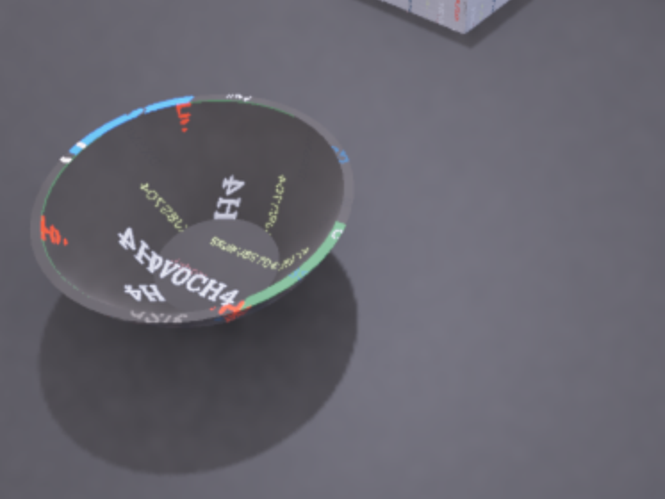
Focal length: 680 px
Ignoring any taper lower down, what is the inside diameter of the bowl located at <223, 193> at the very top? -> 5.3 in
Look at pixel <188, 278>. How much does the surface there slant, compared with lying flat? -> 0 degrees
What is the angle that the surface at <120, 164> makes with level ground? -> 57 degrees
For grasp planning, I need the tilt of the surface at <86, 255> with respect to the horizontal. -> 55 degrees
